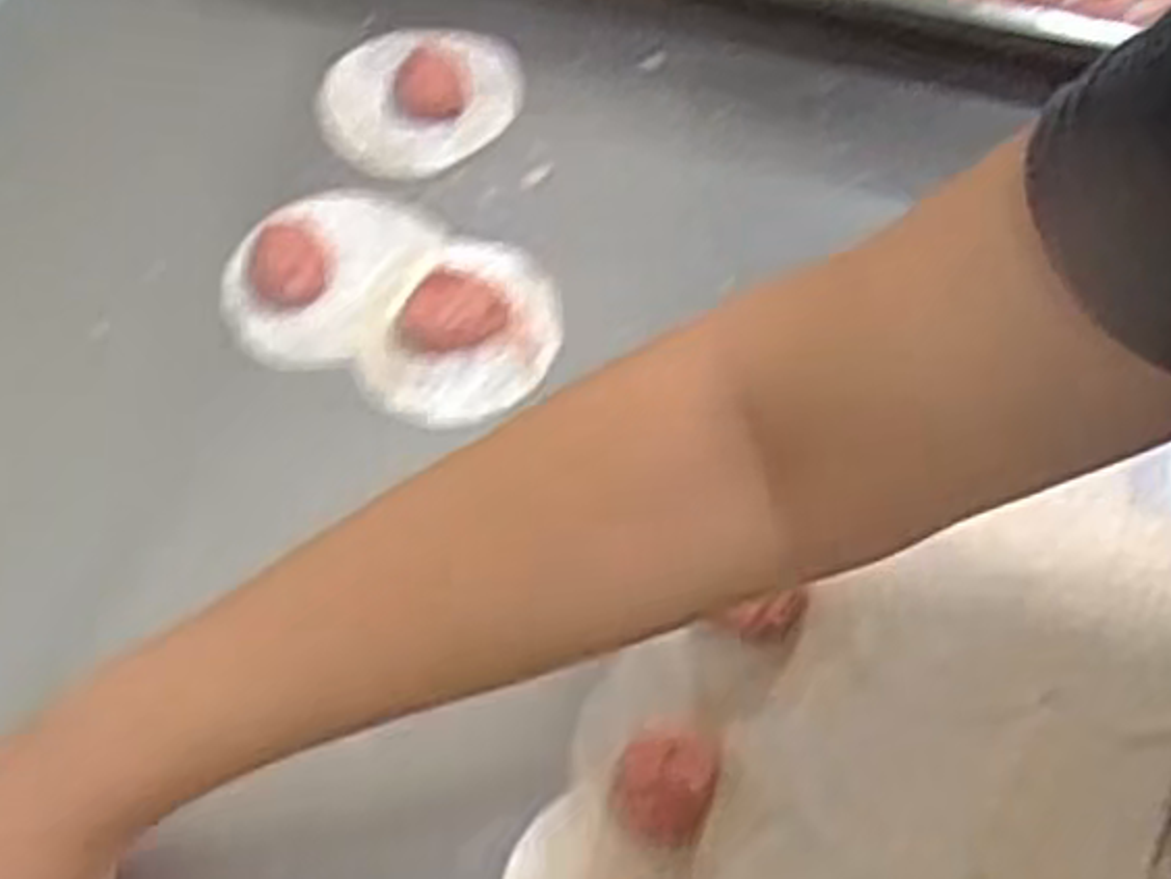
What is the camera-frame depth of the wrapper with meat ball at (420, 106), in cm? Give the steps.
Edge pixels: (315, 106), (523, 106)
Actual size across the view ≈ 9.3 cm
Size in pixels = 523 − 315 = 208 px
Focal length ≈ 1540 px
Depth = focal length × actual size ÷ size in pixels = 1540 × 9.3 ÷ 208 = 68.9 cm
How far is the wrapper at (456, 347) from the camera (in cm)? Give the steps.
Edge pixels: (360, 342), (562, 340)
Actual size across the view ≈ 8.1 cm
Size in pixels = √((562 − 360)² + (342 − 340)²) = 202 px
Depth = focal length × actual size ÷ size in pixels = 1540 × 8.1 ÷ 202 = 61.8 cm
